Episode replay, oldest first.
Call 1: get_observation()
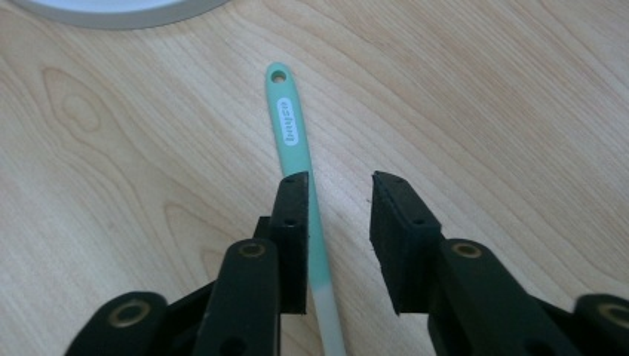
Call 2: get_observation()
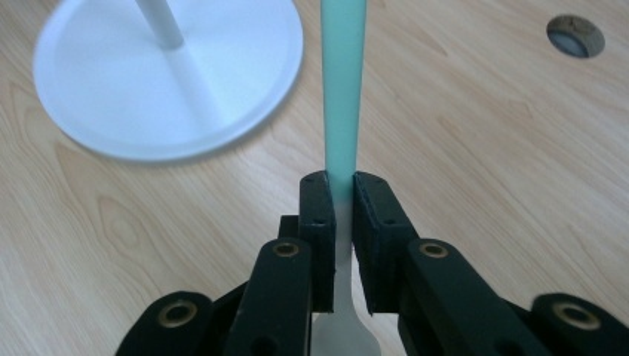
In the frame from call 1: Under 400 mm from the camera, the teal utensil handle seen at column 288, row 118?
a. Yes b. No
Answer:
a.
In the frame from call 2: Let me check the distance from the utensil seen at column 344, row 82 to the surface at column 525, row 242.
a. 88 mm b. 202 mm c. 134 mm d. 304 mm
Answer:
b.
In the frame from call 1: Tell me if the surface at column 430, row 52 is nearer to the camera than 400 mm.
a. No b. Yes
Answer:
b.
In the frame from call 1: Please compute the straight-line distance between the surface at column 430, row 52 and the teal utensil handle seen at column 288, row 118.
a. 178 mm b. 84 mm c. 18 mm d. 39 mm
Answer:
b.
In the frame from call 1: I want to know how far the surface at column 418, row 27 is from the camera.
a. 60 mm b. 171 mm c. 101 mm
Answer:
b.
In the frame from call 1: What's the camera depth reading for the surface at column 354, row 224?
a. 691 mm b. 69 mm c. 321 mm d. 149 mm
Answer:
d.
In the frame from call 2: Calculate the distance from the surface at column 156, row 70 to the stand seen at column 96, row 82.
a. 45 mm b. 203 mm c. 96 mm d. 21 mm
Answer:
a.
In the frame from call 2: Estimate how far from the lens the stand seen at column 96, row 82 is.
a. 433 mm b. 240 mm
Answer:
b.
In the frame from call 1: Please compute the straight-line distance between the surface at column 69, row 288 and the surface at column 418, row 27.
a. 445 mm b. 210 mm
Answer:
b.
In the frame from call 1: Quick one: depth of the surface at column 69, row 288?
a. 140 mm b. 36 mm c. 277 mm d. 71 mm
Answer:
a.
